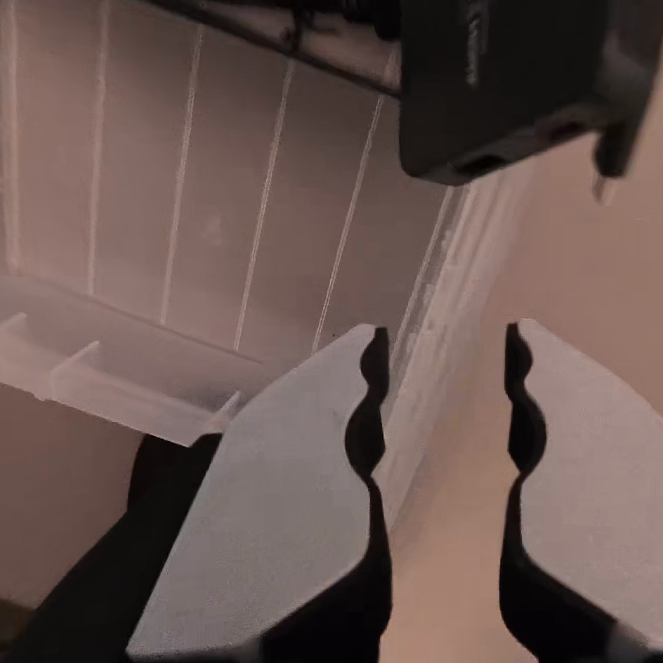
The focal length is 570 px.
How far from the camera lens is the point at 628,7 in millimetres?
81

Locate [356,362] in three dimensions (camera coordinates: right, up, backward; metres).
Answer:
(0.007, -0.007, -0.114)

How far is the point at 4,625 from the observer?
443 mm

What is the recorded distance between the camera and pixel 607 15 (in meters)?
0.081

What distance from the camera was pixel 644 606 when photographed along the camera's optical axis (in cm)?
5.8

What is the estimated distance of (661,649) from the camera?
54mm

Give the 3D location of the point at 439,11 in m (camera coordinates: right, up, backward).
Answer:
(0.025, 0.068, -0.122)

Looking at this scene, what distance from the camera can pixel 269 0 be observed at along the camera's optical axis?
20.1 centimetres

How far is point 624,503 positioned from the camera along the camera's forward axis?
72 millimetres

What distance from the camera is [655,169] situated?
190 mm

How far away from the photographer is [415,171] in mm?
133
